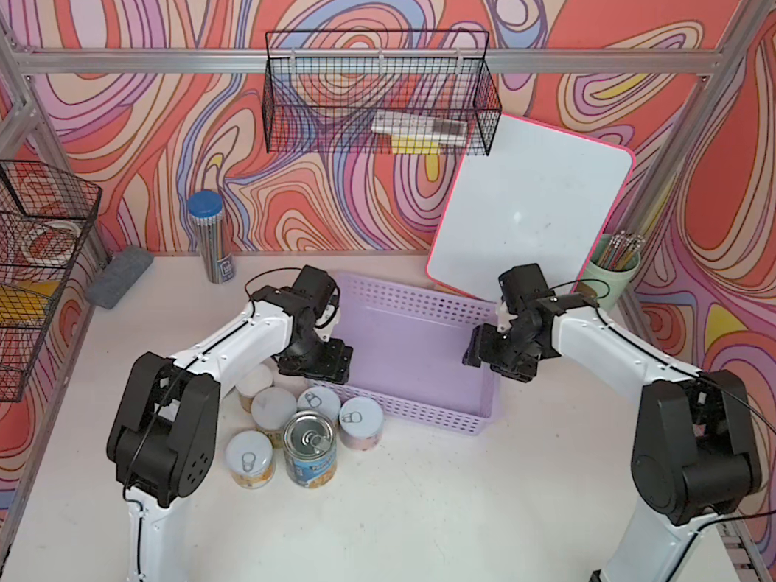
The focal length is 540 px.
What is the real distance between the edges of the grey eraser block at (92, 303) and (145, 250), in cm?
15.8
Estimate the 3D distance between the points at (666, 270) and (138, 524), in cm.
106.8
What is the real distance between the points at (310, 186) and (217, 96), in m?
0.260
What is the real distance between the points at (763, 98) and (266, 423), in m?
0.936
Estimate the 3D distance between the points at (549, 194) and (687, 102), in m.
0.337
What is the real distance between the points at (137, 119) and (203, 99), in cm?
13.6
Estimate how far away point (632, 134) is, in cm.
104.3
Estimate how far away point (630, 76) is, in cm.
95.5
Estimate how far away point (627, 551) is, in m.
0.615
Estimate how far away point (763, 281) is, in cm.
83.7
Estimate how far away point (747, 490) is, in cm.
50.9
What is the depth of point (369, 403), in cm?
92.7
